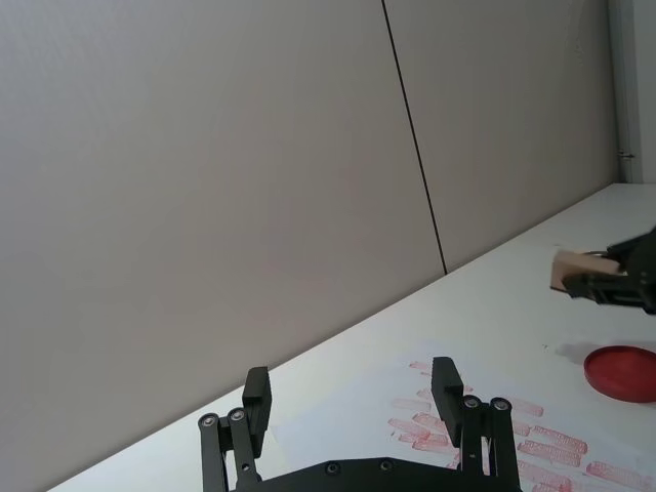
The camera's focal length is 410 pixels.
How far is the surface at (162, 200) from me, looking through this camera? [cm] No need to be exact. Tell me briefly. Depth: 42cm.
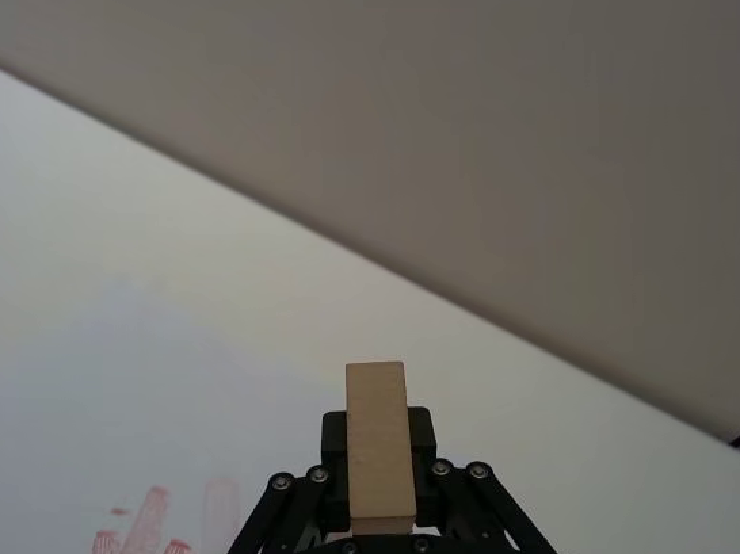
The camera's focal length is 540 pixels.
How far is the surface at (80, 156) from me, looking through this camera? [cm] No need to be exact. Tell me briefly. Depth: 36cm.
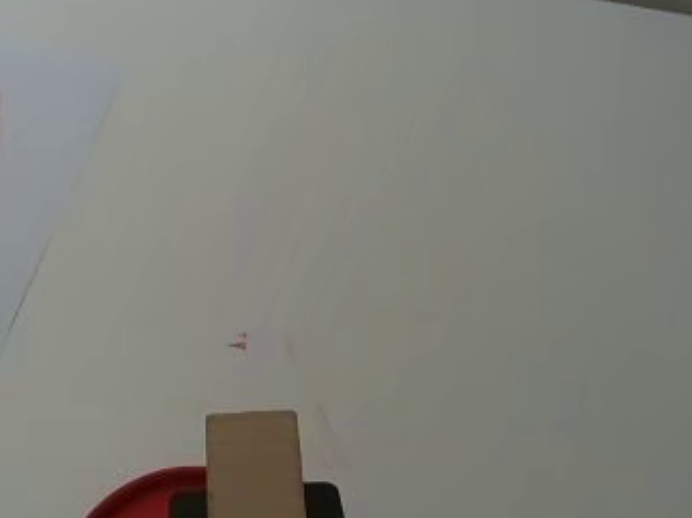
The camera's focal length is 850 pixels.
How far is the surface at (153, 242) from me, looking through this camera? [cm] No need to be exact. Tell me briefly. Depth: 27cm.
